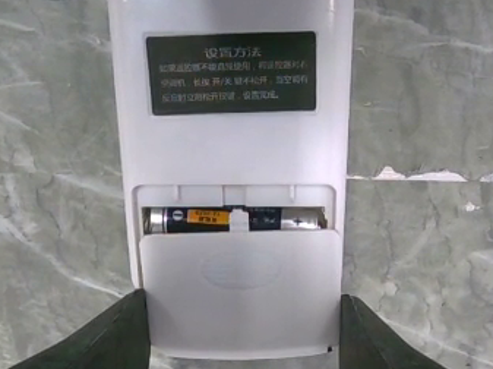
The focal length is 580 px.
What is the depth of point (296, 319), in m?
0.143
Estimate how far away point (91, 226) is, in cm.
16.1
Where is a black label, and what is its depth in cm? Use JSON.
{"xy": [211, 73], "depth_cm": 12.7}
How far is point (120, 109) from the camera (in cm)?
13.2
